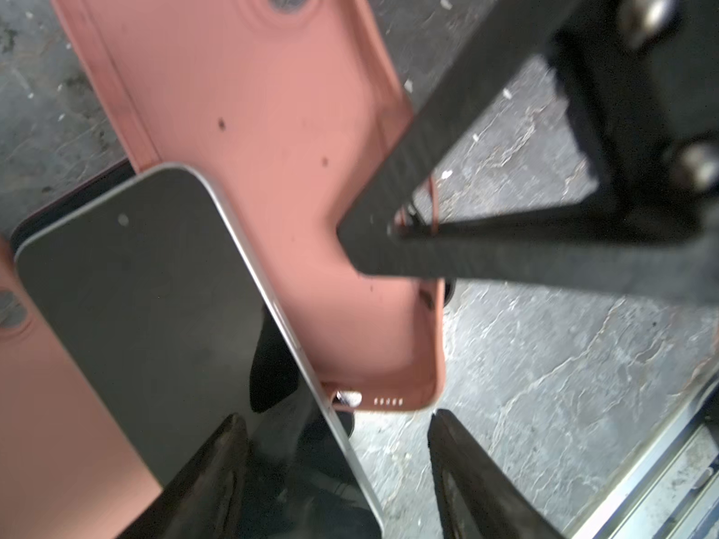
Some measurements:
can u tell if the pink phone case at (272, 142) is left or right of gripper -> left
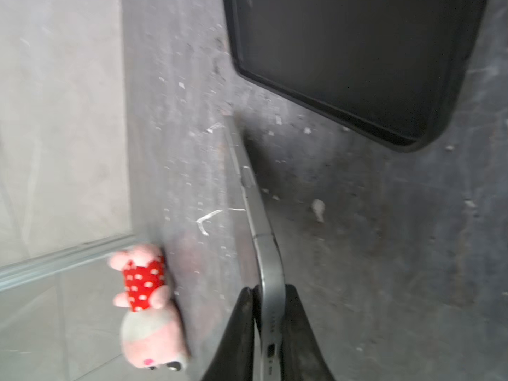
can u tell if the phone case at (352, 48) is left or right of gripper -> right
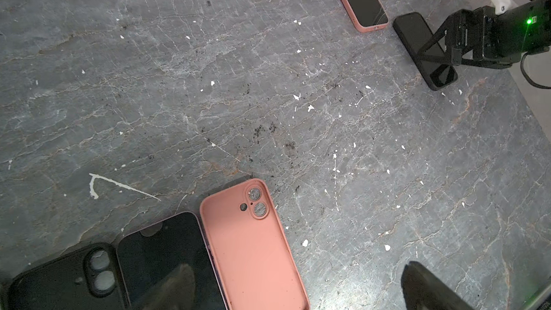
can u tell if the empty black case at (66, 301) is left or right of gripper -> left
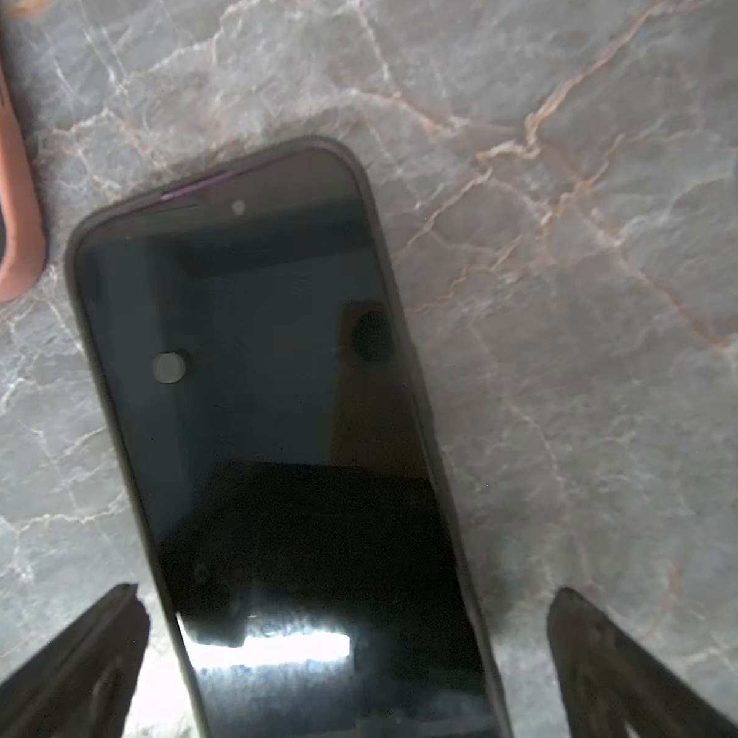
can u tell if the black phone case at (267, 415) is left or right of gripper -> left
